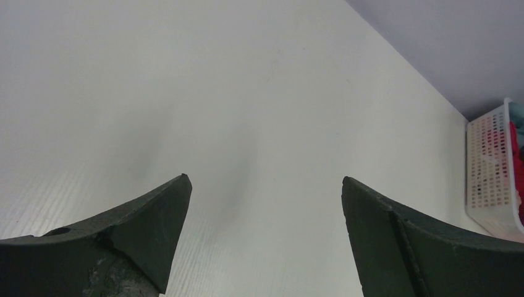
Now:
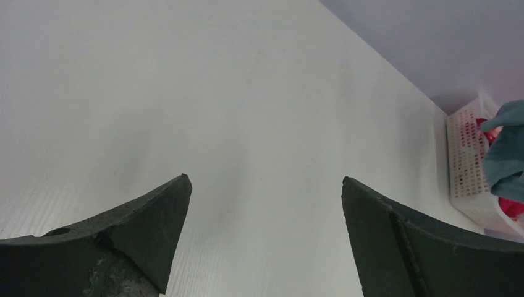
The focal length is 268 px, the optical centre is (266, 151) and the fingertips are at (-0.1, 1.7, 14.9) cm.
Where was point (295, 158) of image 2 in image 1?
[308, 161]
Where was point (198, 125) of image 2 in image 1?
[208, 123]
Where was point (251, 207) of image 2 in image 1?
[260, 208]
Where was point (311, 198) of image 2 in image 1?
[322, 201]
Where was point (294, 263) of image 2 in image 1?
[303, 265]
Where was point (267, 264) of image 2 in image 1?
[276, 266]
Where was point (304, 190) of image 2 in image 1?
[316, 194]
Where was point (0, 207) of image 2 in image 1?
[17, 198]
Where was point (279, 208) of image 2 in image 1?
[289, 209]
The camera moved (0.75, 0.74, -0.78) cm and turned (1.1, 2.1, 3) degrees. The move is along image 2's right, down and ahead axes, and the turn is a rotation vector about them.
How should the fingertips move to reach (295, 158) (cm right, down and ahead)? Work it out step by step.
Match in image 1: (308, 161)
Lens distortion: small
With the camera's turn undone = (308, 161) rotated by (-1.1, -2.1, -3) degrees = (299, 164)
Parallax in y = 164 - 158 = 6 px, too small to triangulate
Depth by eye ≈ 40.7 cm
Right of the camera ≈ 4.3 cm
Down from the camera ≈ 1.2 cm
From the fingertips = (right, down, depth) - fingertips = (4.3, 1.2, 40.7) - (-0.1, 1.7, 14.9) = (4.4, -0.5, 25.8) cm
Between the fingers? no
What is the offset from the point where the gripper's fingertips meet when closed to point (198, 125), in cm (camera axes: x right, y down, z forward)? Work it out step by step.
Match in image 1: (208, 123)
Lens distortion: small
With the camera's turn undone = (208, 123) rotated by (-1.1, -2.1, -3) degrees = (196, 131)
Parallax in y = 131 - 125 = 6 px, too small to triangulate
Depth by eye ≈ 33.1 cm
Right of the camera = (x - centre x) * depth / focal length = (198 - 266) * 33.1 / 268 = -8.4 cm
Down from the camera = (y - centre y) * depth / focal length = (125 - 151) * 33.1 / 268 = -3.2 cm
From the fingertips = (right, down, depth) - fingertips = (-8.4, -3.2, 33.1) - (-0.1, 1.7, 14.9) = (-8.3, -4.9, 18.2) cm
Between the fingers? no
